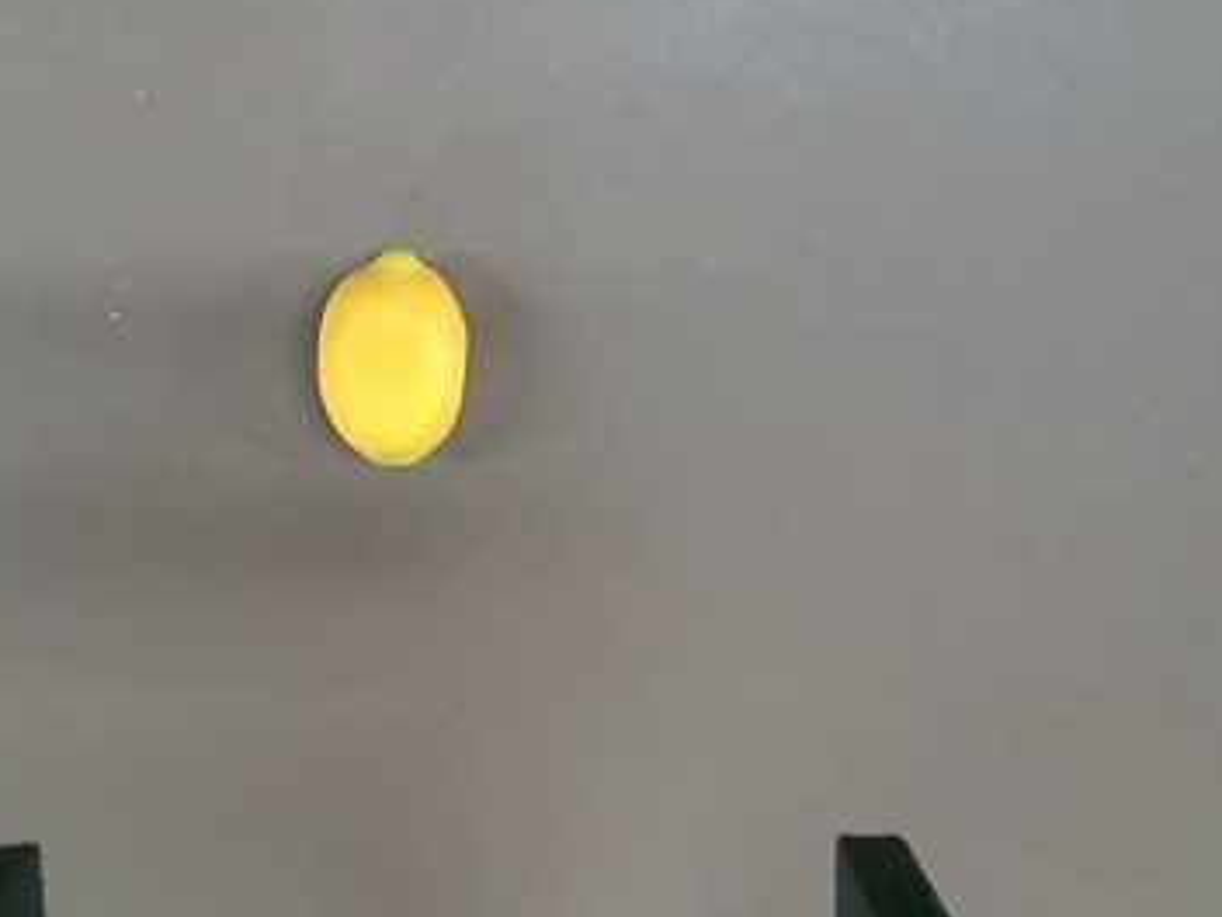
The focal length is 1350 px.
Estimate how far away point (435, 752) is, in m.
0.634
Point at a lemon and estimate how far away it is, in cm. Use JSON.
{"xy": [394, 324], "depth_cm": 54.1}
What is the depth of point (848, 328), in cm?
58.6
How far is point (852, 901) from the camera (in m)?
0.140
